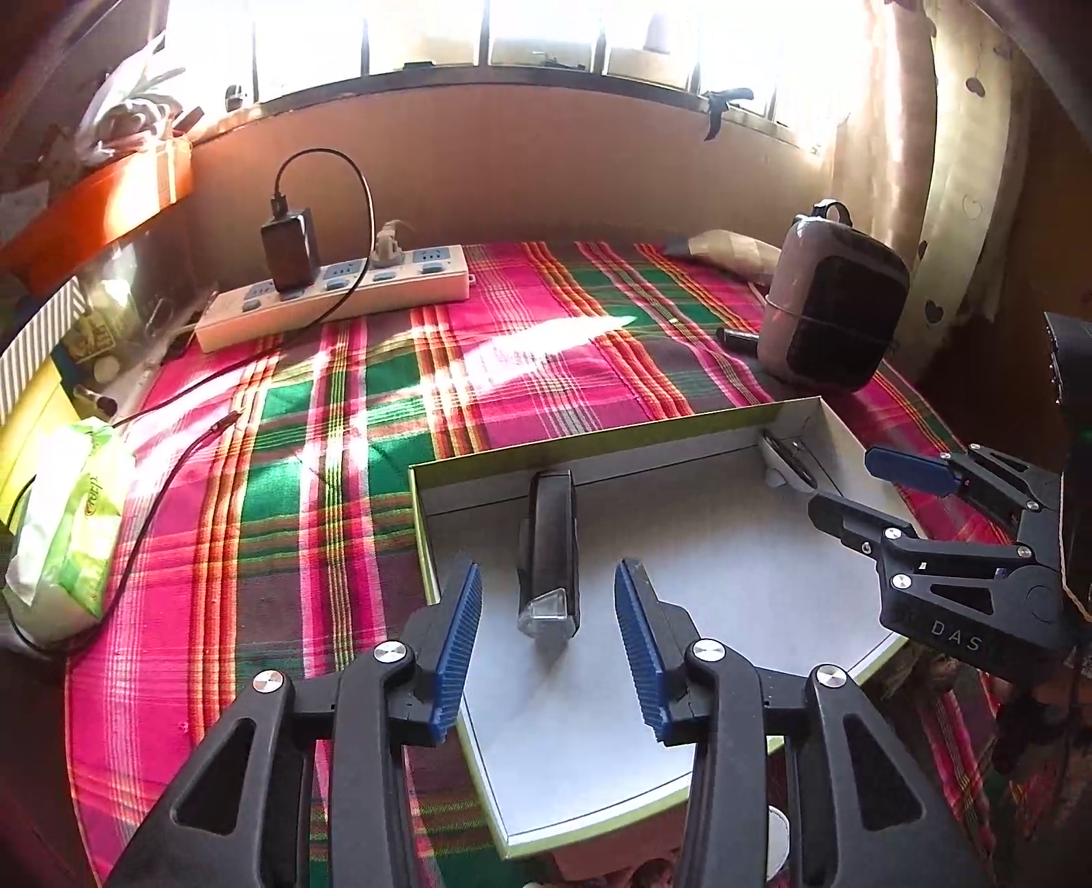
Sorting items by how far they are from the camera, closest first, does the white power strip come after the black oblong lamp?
Yes.

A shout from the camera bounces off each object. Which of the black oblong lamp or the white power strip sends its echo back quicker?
The black oblong lamp.

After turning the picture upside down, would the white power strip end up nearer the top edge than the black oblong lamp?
No.

